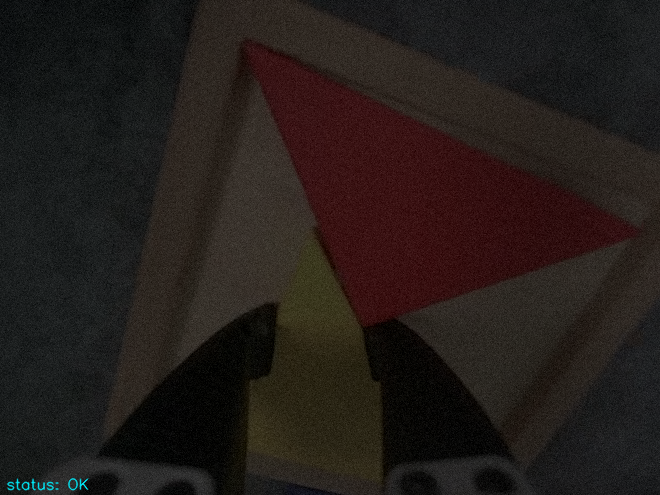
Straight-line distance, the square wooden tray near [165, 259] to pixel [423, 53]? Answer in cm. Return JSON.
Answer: {"estimate_cm": 7.5}
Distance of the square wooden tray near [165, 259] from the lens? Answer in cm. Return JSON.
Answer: {"estimate_cm": 11.2}
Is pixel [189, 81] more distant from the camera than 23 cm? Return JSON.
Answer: {"estimate": false}
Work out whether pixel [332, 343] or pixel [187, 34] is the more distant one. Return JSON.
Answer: {"estimate": "pixel [332, 343]"}
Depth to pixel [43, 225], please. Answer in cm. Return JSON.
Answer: {"estimate_cm": 11.1}
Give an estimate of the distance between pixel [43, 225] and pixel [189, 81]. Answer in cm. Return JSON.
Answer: {"estimate_cm": 5.1}
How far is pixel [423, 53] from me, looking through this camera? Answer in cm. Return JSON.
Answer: {"estimate_cm": 9.8}
